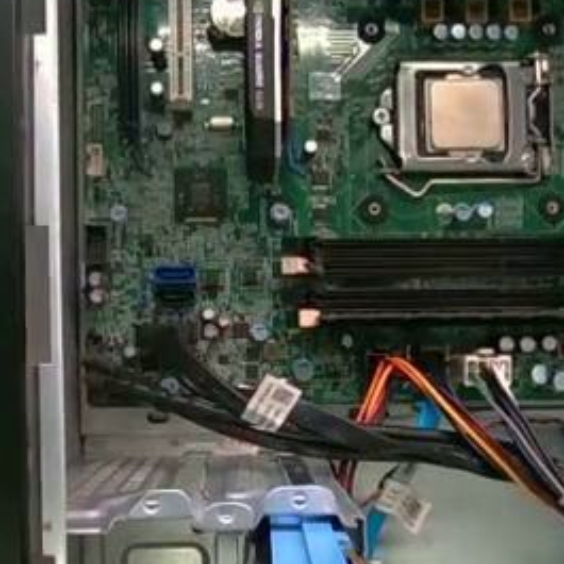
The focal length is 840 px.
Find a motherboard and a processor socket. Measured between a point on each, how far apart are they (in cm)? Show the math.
Motherboard: at (375, 133), depth ≈ 35.0 cm
Processor socket: at (456, 120), depth ≈ 34.7 cm
Offset in the image plane ≈ 3.3 cm
Depth offset = 35.0 − 34.7 = 0.3 cm
Distance = √(offset in the image plane² + depth offset²) = √(3.3² + 0.3²) = 3.3 cm
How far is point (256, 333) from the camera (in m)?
0.345
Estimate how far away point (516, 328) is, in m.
0.347
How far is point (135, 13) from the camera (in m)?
0.343
